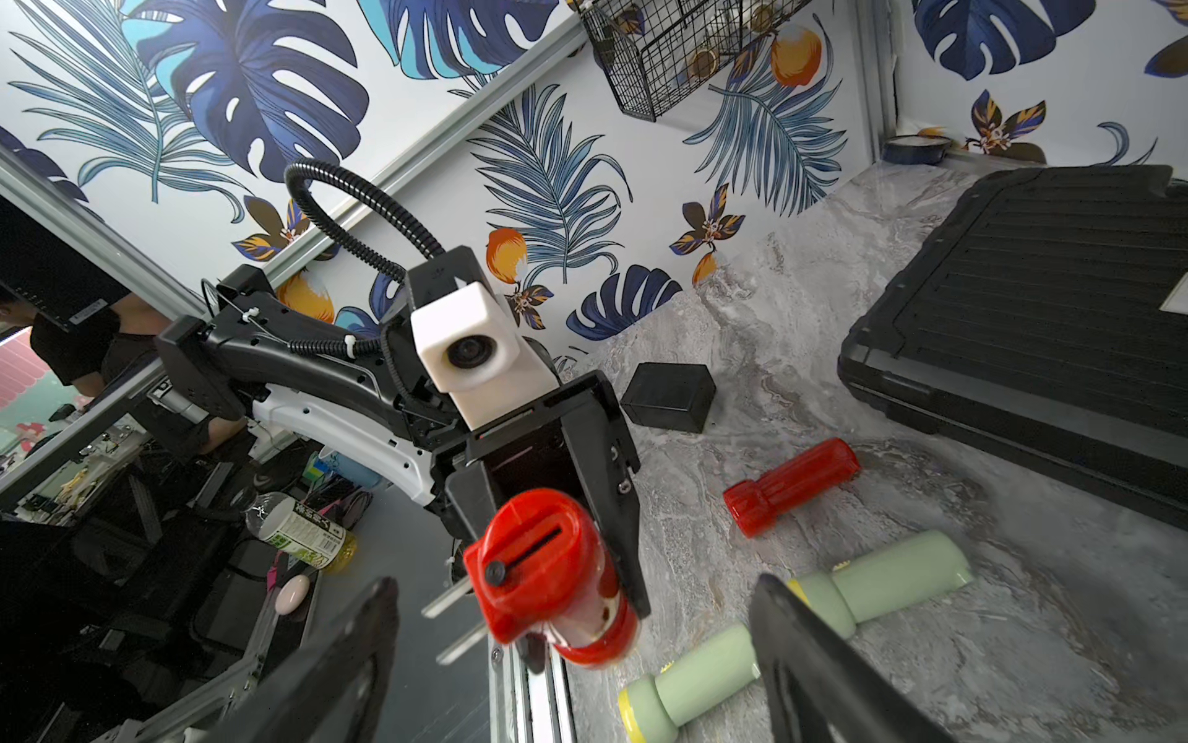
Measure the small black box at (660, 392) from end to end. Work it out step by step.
True size ≈ 11.1 cm
Edge pixels: (627, 388), (712, 400)
Size in pixels = √((712 - 627)² + (400 - 388)²) = 86 px
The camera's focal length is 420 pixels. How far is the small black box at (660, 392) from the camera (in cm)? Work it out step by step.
Depth = focal length · true size / size in pixels = 420 · 11.1 / 86 = 54.2 cm
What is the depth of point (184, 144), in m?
0.533
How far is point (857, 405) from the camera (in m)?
0.441
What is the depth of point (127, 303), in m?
0.628
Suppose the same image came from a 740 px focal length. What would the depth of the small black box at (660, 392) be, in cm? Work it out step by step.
Depth = focal length · true size / size in pixels = 740 · 11.1 / 86 = 95.5 cm
